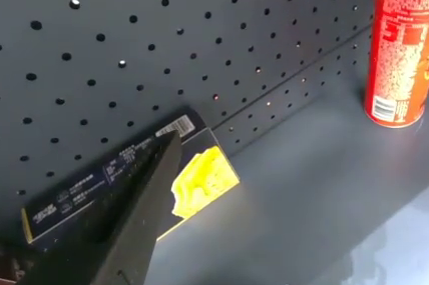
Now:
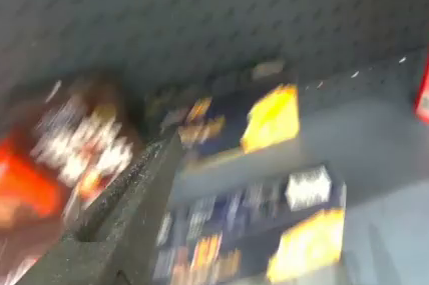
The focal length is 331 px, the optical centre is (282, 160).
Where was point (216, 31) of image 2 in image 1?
[84, 106]
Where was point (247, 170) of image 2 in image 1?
[190, 249]
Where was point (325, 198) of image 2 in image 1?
out of view
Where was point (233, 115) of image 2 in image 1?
hidden
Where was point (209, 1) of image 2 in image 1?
[56, 75]
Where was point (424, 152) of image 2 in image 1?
[390, 169]
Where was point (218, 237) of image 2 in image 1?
out of view
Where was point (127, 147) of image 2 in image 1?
out of view
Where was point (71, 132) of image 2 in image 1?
out of view
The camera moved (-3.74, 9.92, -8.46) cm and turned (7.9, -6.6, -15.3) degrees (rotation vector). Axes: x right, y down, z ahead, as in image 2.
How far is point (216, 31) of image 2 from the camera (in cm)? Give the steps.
Same point in image 1: (84, 106)
Lens distortion: small
Corrected for the turn = (84, 106) rotated by (-7.9, 6.6, 15.3) degrees = (149, 112)
Disparity in y = 112 - 31 = 81 px
Pixels from centre = 112 - 160 = -48 px
Depth = (focal length * move down - pixels from centre * move ahead) / disparity = (331 * 9.92 - (-48) * (-8.46)) / 81 = (3283.52 - 406.08) / 81 = 2877.44 / 81 = 35.5 cm
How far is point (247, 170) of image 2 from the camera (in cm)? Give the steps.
Same point in image 1: (190, 249)
Lens distortion: small
Corrected for the turn = (190, 249) rotated by (-7.9, 6.6, 15.3) degrees = (200, 273)
Disparity in y = 273 - 170 = 103 px
Pixels from centre = 273 - 160 = 113 px
Depth = (focal length * move down - pixels from centre * move ahead) / disparity = (331 * 9.92 - 113 * (-8.46)) / 103 = (3283.52 - (-955.98)) / 103 = 4239.5 / 103 = 41.2 cm
